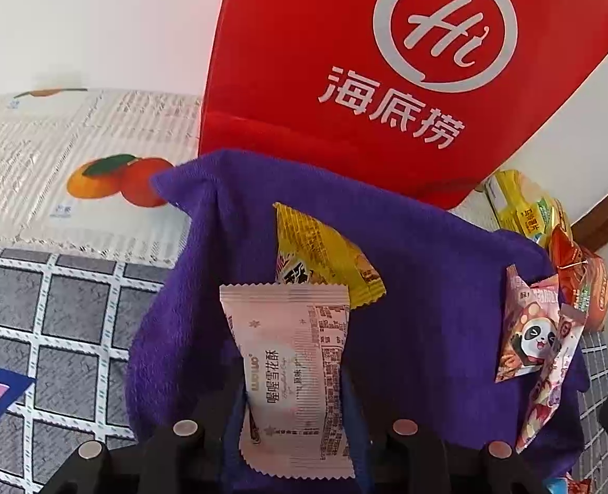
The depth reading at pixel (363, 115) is 0.186 metres.
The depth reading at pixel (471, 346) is 0.212 metres.
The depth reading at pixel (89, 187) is 0.181 metres.
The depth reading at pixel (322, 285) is 0.127 metres.
